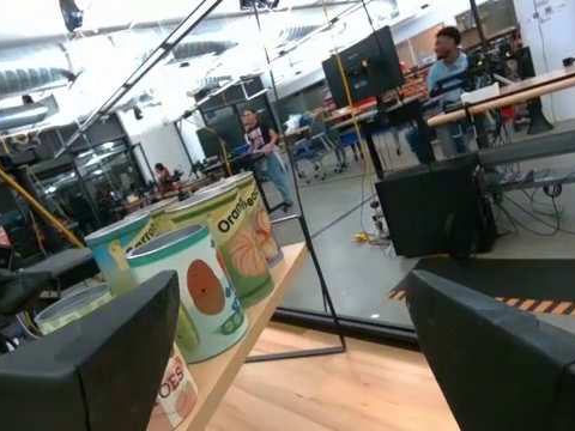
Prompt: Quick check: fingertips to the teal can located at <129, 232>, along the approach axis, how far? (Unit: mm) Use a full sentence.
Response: Along where the gripper points, the separation between its tips and the teal can located at <129, 232> is 239 millimetres.

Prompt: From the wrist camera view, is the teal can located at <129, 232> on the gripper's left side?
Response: yes

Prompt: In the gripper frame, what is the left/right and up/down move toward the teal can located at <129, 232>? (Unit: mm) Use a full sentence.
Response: To line the gripper up with the teal can located at <129, 232> in its own frame, it should move 134 millimetres left and 85 millimetres down.

